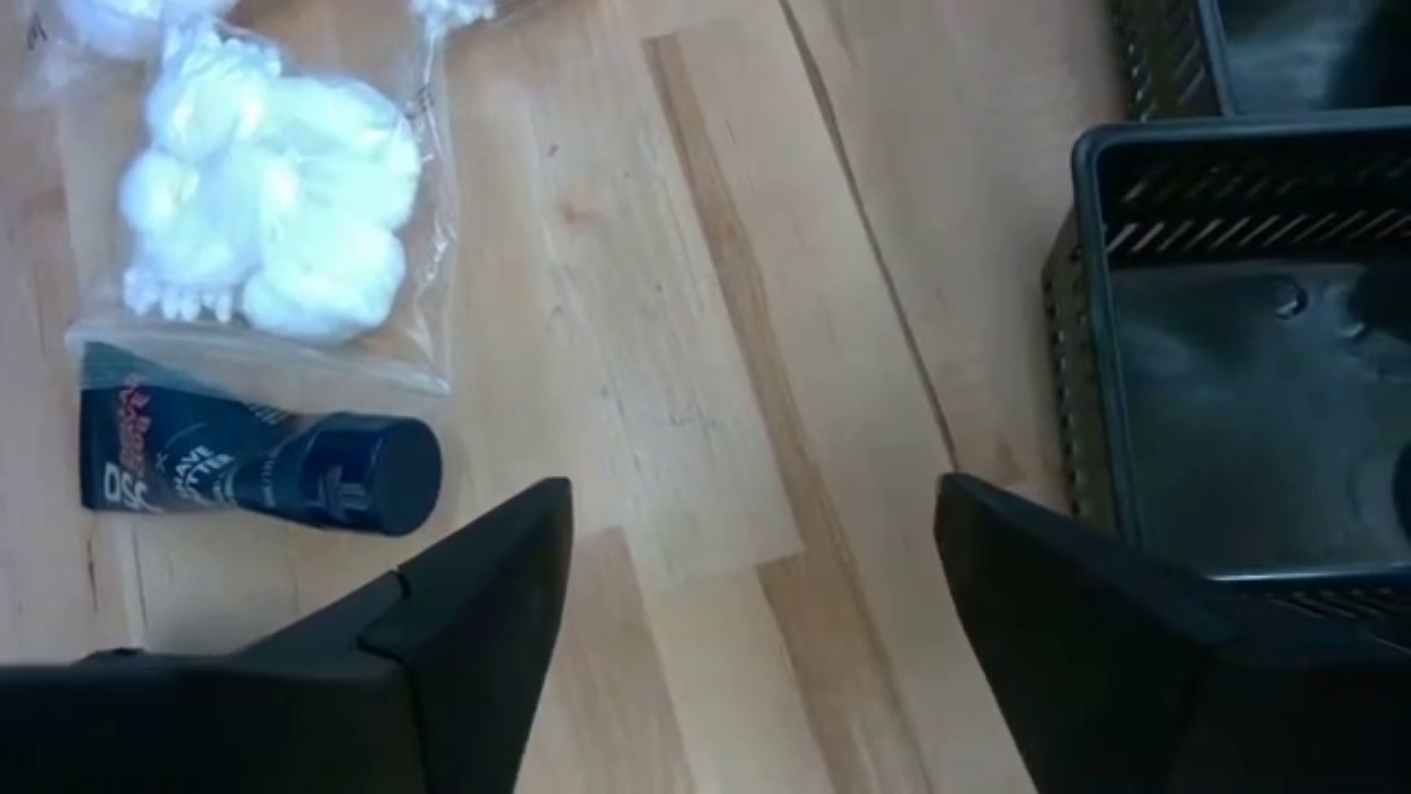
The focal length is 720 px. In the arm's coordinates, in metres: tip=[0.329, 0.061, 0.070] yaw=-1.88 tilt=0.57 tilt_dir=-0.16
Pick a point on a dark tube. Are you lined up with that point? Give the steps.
Dark tube: at (254, 468)
Going straight down, the gripper lands at: (772, 526)
Offset right in the picture ≈ -0.117 m
Offset up in the picture ≈ 0.012 m
Picture right, in the arm's axes = (cos(yaw), sin(yaw)) = (cos(-1.88), sin(-1.88)) = (-0.304, -0.953)
Picture up, in the arm's axes = (-sin(yaw), cos(yaw)) = (0.953, -0.304)
Move = offset right · picture right + offset up · picture up = -0.117 · (-0.304, -0.953) + 0.012 · (0.953, -0.304) = (0.047, 0.108) m
Goal = tip + move = (0.329, 0.061) + (0.047, 0.108) = (0.376, 0.169) m
Distance to move = √(0.047² + 0.108²) = 0.118 m
Lined up (within 0.02 m)? 0.118 ≥ 0.02, so no
